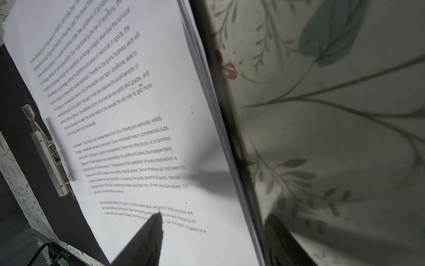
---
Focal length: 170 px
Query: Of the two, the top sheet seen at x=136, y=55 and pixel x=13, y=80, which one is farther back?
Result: pixel x=13, y=80
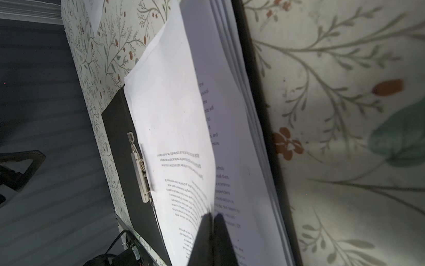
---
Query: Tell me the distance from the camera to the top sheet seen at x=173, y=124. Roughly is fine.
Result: about 7 inches
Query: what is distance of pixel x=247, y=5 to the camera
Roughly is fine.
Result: about 4 inches
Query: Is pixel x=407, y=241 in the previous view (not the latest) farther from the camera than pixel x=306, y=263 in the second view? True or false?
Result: false
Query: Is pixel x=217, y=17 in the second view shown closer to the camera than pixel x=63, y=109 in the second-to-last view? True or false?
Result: true
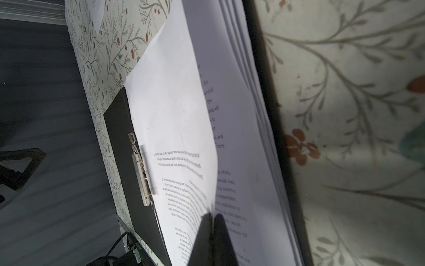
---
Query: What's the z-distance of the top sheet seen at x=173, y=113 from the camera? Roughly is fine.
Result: about 7 inches
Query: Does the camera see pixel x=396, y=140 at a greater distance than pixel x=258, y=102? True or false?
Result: false
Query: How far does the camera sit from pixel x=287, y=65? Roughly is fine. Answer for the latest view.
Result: about 3 inches
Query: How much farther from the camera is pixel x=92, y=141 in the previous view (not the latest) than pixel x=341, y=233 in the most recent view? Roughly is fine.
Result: 24 inches
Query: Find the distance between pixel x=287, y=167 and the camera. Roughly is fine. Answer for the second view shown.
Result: about 4 inches
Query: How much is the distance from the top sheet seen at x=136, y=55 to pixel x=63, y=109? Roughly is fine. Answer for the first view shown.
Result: about 5 inches
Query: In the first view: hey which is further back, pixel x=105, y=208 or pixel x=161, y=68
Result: pixel x=105, y=208
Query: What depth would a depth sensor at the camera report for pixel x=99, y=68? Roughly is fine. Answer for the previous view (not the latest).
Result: about 15 inches
